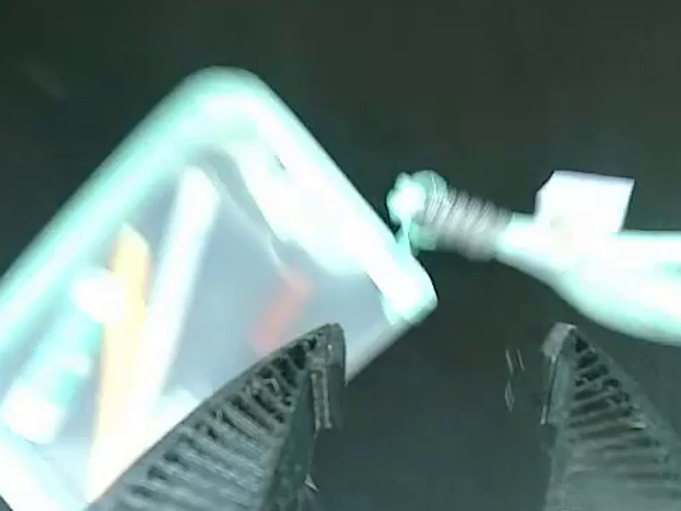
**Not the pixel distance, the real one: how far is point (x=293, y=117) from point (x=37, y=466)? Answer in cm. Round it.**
22 centimeters

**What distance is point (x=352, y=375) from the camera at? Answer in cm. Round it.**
29 centimeters

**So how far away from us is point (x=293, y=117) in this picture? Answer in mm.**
294 millimeters

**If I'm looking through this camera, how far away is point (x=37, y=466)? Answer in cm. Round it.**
33 centimeters

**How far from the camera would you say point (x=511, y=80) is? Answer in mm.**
268 millimeters

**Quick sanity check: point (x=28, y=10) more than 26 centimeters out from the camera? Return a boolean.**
true

